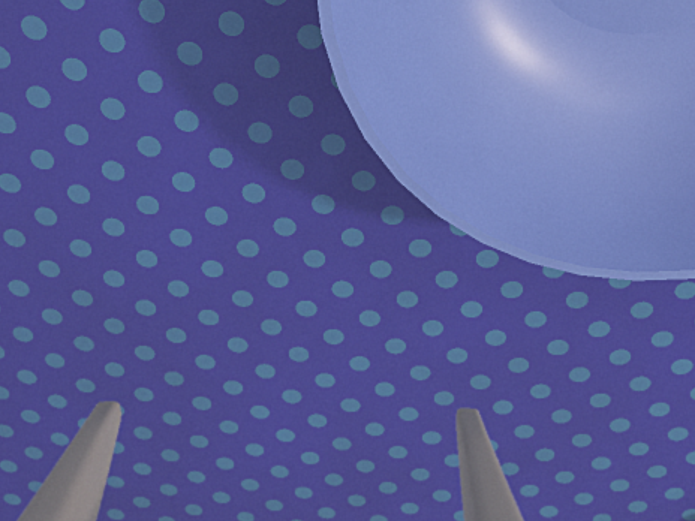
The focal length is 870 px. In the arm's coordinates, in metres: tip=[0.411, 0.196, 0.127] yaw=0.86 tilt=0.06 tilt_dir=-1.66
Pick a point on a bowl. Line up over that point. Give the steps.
Bowl: at (658, 42)
Going straight down, the gripper lands at: (347, 30)
Error right in the picture ≈ 0.089 m
Error up in the picture ≈ 0.000 m
Picture right, in the arm's axes = (cos(yaw), sin(yaw)) = (cos(0.86), sin(0.86)) = (0.652, 0.758)
Picture up, in the arm's axes = (-sin(yaw), cos(yaw)) = (-0.758, 0.652)
Move = error right × picture right + error up × picture up = 0.089 × (0.652, 0.758) + 0.000 × (-0.758, 0.652) = (0.058, 0.067) m
Goal = tip + move = (0.411, 0.196) + (0.058, 0.067) = (0.469, 0.263) m
Distance to move = √(0.058² + 0.067²) = 0.089 m
Lined up before moving (within 0.02 m)? 0.089 ≥ 0.02, so no
